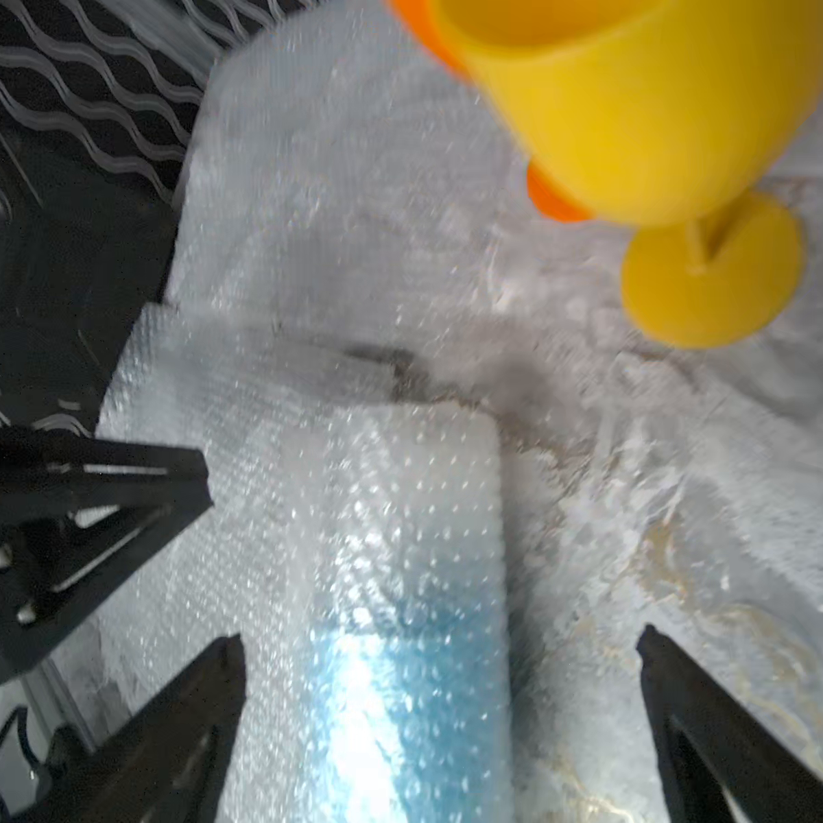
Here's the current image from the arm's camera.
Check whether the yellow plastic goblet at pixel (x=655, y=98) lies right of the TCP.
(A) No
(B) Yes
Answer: B
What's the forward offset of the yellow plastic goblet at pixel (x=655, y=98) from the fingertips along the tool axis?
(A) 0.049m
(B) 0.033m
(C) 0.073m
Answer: A
